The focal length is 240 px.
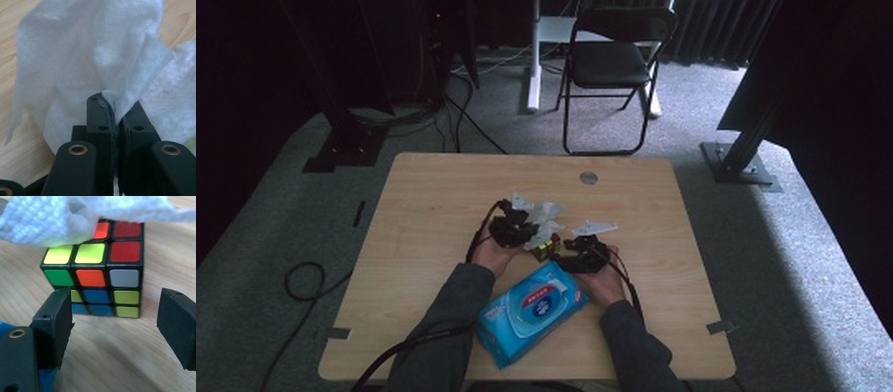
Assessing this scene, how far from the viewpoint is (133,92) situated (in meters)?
0.10

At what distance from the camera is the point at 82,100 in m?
0.12

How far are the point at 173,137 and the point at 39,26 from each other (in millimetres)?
92

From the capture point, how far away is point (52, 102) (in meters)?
0.14

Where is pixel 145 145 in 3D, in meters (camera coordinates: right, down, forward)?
(0.016, 0.016, 0.077)

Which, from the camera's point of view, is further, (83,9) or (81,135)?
(83,9)

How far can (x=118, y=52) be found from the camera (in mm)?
108

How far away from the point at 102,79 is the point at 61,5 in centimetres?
4.6

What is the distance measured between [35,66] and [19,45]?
0.01m

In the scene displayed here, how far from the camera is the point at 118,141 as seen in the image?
0.294ft

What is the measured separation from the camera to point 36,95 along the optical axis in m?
0.15

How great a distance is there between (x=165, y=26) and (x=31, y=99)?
0.501 ft

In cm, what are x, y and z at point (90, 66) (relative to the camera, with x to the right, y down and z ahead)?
(-0.4, -1.6, 12.0)

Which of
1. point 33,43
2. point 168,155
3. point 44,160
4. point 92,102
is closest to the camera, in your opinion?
point 168,155

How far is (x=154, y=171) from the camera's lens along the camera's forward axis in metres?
0.07

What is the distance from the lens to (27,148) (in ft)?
0.53

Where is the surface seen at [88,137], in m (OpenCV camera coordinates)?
(-0.003, 0.013, 0.079)

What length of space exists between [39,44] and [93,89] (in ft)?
0.14

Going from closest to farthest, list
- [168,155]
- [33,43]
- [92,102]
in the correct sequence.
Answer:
[168,155] → [92,102] → [33,43]

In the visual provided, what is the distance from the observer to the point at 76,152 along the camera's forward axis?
0.233ft

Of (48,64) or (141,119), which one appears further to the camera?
(48,64)

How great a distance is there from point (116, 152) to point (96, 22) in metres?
0.06

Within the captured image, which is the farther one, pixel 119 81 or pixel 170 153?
pixel 119 81
